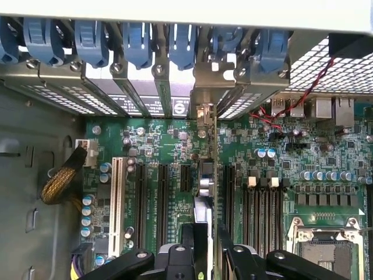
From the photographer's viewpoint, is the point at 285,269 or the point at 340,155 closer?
the point at 285,269

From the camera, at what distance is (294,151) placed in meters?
0.224

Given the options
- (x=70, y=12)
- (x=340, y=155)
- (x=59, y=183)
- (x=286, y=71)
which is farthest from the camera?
(x=340, y=155)

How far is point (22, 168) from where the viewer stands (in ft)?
0.460

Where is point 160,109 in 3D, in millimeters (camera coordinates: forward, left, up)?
(188, 21, 27)

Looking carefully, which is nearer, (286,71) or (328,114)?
(286,71)

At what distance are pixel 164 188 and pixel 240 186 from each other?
0.072 metres

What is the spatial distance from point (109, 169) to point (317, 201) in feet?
0.655

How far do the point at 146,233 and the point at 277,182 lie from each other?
0.128 meters

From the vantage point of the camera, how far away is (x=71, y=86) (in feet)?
0.400

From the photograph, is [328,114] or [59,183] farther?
[328,114]

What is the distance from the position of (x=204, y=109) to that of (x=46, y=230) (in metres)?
0.146

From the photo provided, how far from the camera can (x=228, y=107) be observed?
163 millimetres

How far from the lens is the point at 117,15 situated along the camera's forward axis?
0.227ft

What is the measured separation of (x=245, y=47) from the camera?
0.365 ft

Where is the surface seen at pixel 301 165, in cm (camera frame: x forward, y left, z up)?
(22.3, -11.4, -2.3)

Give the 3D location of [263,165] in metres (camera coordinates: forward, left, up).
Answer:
(0.222, -0.075, -0.022)

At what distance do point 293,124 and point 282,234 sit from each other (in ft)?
0.349

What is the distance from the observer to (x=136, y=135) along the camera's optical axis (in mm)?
219

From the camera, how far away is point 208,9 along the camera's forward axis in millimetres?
71

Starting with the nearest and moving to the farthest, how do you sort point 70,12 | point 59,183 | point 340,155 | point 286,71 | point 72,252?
point 70,12, point 286,71, point 59,183, point 72,252, point 340,155

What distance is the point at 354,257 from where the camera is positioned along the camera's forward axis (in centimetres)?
21.9

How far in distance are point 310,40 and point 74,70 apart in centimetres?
10.8
